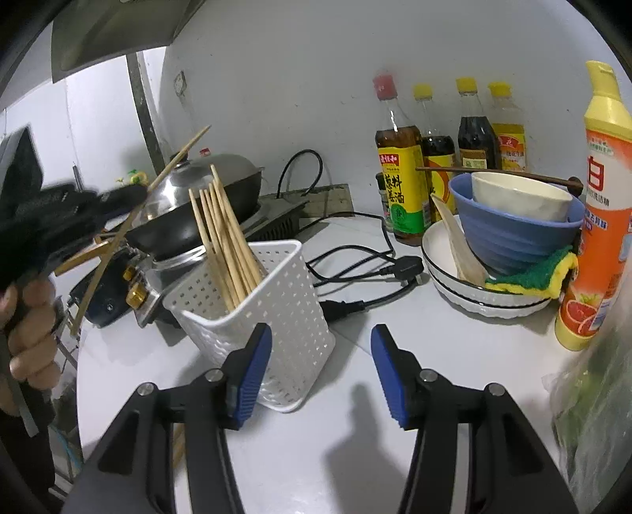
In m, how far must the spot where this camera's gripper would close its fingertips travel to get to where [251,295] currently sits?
0.05

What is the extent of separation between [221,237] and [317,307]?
11.4cm

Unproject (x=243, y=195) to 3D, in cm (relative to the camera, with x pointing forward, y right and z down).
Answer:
(39.3, -13.1, -11.8)

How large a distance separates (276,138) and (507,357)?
0.64m

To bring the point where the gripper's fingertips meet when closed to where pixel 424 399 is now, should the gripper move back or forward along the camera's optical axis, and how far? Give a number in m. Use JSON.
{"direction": "back", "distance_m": 0.062}

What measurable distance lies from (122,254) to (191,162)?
0.33 m

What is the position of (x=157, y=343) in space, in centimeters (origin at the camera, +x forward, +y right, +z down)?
(32.2, -26.9, 13.1)

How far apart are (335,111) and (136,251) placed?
61.5 centimetres

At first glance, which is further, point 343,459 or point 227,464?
point 343,459

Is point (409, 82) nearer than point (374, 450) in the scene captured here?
No

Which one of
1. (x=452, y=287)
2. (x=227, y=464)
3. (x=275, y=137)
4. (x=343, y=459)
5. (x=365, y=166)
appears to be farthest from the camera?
(x=275, y=137)

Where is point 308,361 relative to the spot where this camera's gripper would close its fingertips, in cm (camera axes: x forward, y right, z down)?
(6.5, -1.1, 4.5)

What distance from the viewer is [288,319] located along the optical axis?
172 mm

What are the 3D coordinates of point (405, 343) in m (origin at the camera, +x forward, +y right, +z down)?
(0.215, 0.082, 0.076)

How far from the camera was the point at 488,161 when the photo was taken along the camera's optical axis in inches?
10.20

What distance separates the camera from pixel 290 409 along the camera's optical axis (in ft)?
0.59

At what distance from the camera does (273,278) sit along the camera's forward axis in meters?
0.16

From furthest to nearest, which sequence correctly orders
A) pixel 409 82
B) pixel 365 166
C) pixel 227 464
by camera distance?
pixel 365 166
pixel 409 82
pixel 227 464

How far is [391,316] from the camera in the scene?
0.25m

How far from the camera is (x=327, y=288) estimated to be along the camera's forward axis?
33.3 centimetres

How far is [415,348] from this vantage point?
0.678ft

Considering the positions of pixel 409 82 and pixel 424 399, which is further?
pixel 409 82

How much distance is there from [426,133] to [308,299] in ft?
1.06

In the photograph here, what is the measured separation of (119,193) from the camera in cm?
12.9

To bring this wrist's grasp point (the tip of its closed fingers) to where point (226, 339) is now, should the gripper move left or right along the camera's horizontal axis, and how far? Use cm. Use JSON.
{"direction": "left", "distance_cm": 5.8}

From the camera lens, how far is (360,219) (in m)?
0.52

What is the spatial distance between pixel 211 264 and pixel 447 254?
260mm
